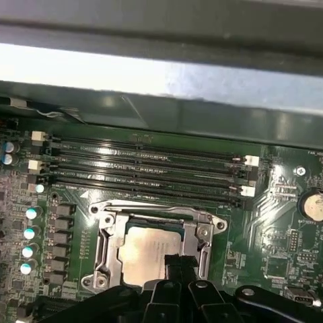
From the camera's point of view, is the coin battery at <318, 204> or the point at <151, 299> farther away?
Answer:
coin battery at <318, 204>
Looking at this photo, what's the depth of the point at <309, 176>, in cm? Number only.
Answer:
19.4
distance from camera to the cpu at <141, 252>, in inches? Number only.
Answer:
7.6
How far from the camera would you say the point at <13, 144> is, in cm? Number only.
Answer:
20.0
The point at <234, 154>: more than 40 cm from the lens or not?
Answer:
nope
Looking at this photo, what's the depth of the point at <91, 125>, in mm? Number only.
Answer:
203
